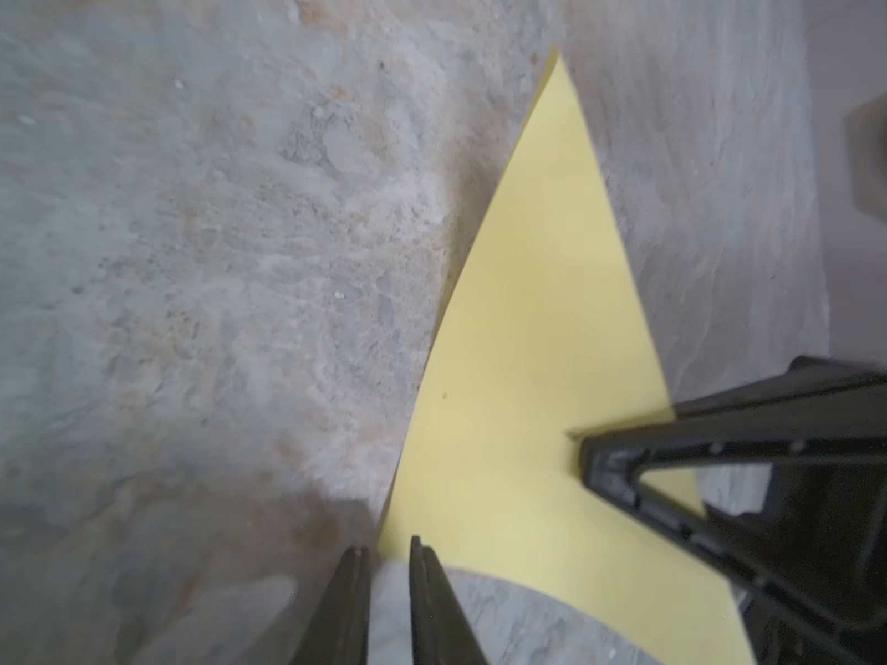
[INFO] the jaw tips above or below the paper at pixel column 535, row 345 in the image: Below
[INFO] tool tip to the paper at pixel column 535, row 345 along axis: 5 cm
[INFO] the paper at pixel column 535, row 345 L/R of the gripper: Right
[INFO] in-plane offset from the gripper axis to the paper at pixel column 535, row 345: 5 cm right, then 3 cm up
